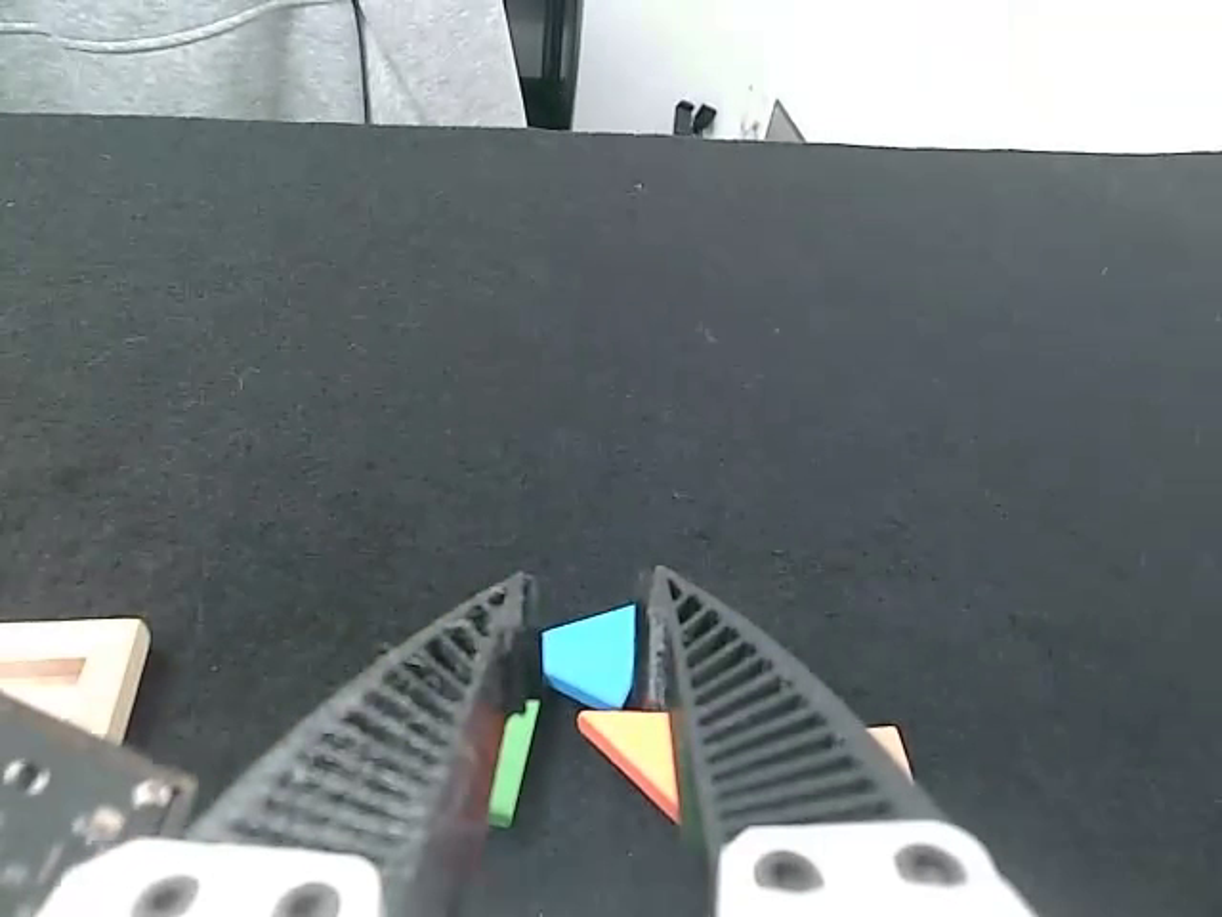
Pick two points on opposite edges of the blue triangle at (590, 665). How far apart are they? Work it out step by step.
Real size ≈ 2.2 cm
Edges: (590, 616), (590, 707)
Size in the image = 707 - 616 = 91 px
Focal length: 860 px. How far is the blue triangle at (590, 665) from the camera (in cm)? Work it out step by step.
Distance = focal length × real size / size in the image = 860 × 2.2 / 91 = 20.8 cm
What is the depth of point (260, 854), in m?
0.076
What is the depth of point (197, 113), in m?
0.567
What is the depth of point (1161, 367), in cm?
31.6
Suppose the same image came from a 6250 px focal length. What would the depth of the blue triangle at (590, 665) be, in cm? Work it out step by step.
Distance = focal length × real size / size in the image = 6250 × 2.2 / 91 = 151.1 cm
